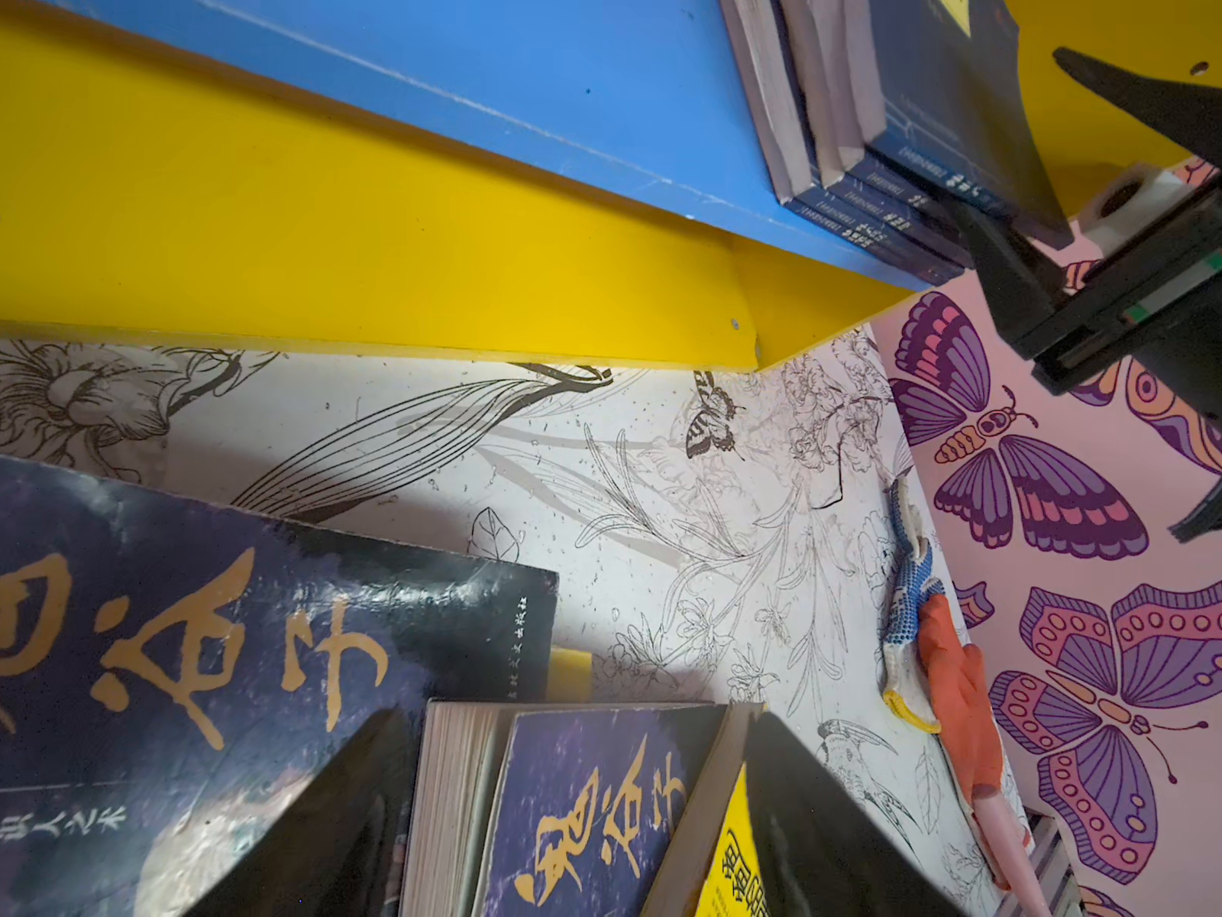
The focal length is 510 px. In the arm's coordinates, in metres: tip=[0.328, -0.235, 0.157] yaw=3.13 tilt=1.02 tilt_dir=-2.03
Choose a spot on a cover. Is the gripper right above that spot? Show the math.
Cover: pixel (599, 775)
Spot straight below the gripper: (354, 716)
Offset right in the image ≈ 0.073 m
Offset up in the image ≈ -0.019 m
Image right, in the arm's axes = (cos(yaw), sin(yaw)) = (cos(3.13), sin(3.13)) = (-1.000, 0.012)
Image up, in the arm's axes = (-sin(yaw), cos(yaw)) = (-0.012, -1.000)
Move = offset right × image right + offset up × image up = 0.073 × (-1.000, 0.012) + (-0.019) × (-0.012, -1.000) = (-0.073, 0.020) m
Target = tip + move = (0.328, -0.235) + (-0.073, 0.020) = (0.255, -0.215) m
Distance to move = √((-0.073)² + 0.020²) = 0.076 m
Lined up (within 0.02 m)? 0.076 ≥ 0.02, so no
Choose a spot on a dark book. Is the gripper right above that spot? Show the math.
Dark book: pixel (156, 673)
Spot straight below the gripper: (354, 716)
Offset right in the image ≈ -0.065 m
Offset up in the image ≈ 0.012 m
Image right, in the arm's axes = (cos(yaw), sin(yaw)) = (cos(3.13), sin(3.13)) = (-1.000, 0.012)
Image up, in the arm's axes = (-sin(yaw), cos(yaw)) = (-0.012, -1.000)
Move = offset right × image right + offset up × image up = -0.065 × (-1.000, 0.012) + 0.012 × (-0.012, -1.000) = (0.065, -0.013) m
Target = tip + move = (0.328, -0.235) + (0.065, -0.013) = (0.393, -0.248) m
Distance to move = √(0.065² + (-0.013)²) = 0.066 m
Lined up (within 0.02 m)? 0.066 ≥ 0.02, so no
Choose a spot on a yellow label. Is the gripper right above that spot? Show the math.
Yellow label: pixel (737, 861)
Spot straight below the gripper: (354, 716)
Offset right in the image ≈ 0.166 m
Offset up in the image ≈ -0.059 m
Image right, in the arm's axes = (cos(yaw), sin(yaw)) = (cos(3.13), sin(3.13)) = (-1.000, 0.012)
Image up, in the arm's axes = (-sin(yaw), cos(yaw)) = (-0.012, -1.000)
Move = offset right × image right + offset up × image up = 0.166 × (-1.000, 0.012) + (-0.059) × (-0.012, -1.000) = (-0.165, 0.061) m
Target = tip + move = (0.328, -0.235) + (-0.165, 0.061) = (0.163, -0.174) m
Distance to move = √((-0.165)² + 0.061²) = 0.176 m
Lined up (within 0.02 m)? 0.176 ≥ 0.02, so no
